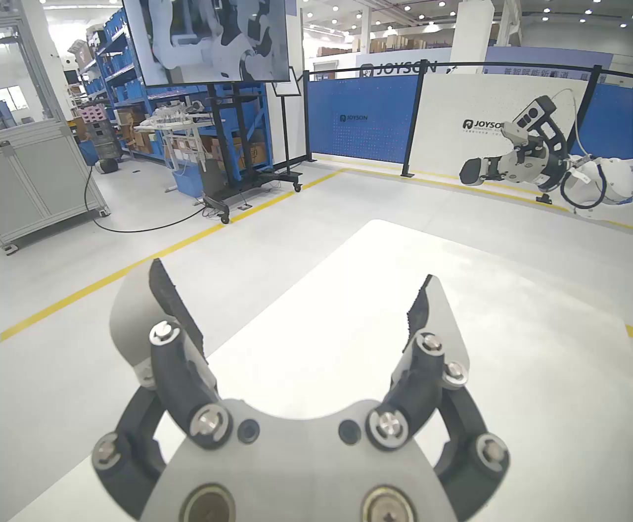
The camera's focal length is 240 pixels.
Prompt: Looking at this photo, what's the depth of the wheeled stand seen at <239, 125>?
Response: 2.26 m

Prompt: Find the depth of the spot at <177, 204>.
Response: 2.56 m

Prompt: The spot at <394, 162>: how much farther than the spot at <415, 115>?
Response: 0.43 m

Prompt: Guess how far the spot at <333, 273> is from the lens.
Response: 0.54 m

Prompt: Let me know the depth of the spot at <208, 343>.
Response: 1.12 m

Prompt: Determine whether the spot at <373, 143> or the spot at <495, 149> is closer to the camera.
Response: The spot at <495, 149>

